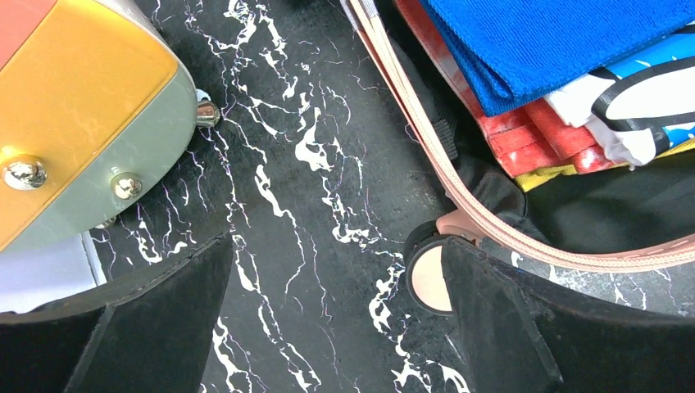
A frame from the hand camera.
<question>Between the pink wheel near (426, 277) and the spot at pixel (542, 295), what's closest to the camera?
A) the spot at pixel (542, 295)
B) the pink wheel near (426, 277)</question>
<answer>A</answer>
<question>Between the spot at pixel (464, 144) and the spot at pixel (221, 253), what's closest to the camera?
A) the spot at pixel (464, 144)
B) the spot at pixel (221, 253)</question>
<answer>B</answer>
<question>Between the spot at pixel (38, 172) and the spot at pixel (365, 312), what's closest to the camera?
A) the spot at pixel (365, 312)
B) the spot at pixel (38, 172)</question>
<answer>B</answer>
